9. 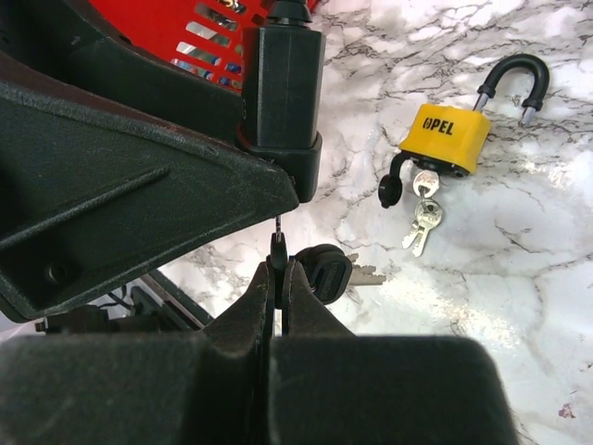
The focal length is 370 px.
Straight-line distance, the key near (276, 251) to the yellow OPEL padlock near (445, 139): 14.4 centimetres.
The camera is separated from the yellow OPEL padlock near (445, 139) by 22.3 centimetres.
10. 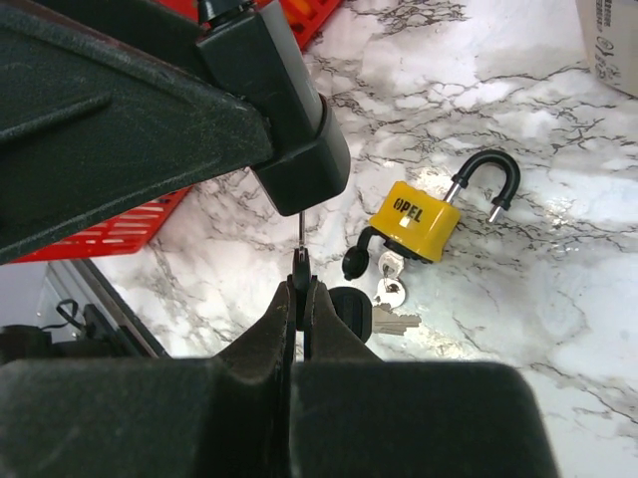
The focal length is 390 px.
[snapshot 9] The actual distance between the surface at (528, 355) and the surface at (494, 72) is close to 17.1 centimetres.
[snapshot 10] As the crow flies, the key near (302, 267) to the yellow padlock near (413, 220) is 11.3 centimetres.
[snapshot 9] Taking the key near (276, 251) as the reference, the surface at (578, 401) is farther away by 5.8 centimetres.
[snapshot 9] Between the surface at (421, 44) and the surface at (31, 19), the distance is 23.7 centimetres.
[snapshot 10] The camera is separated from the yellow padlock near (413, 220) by 23.3 centimetres.
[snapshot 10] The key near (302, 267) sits 14.1 centimetres from the camera.
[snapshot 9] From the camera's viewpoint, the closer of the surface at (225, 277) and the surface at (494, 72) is the surface at (494, 72).
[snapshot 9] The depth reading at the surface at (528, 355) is 21.4 centimetres.
